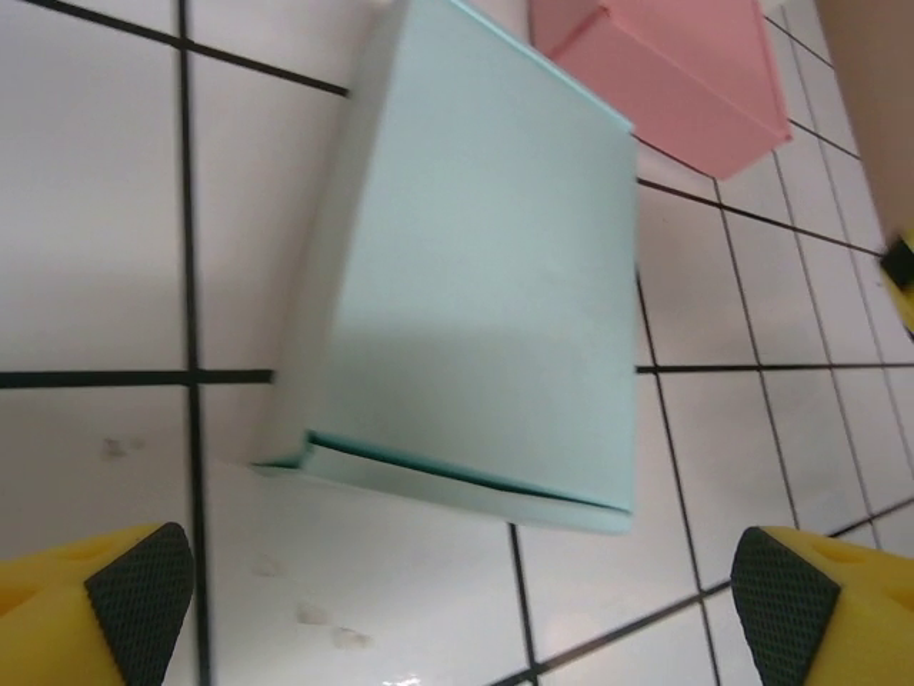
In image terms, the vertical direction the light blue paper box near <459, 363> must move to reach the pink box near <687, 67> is up.
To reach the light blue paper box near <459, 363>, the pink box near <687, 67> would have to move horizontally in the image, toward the left.
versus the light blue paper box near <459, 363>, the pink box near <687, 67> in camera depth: farther
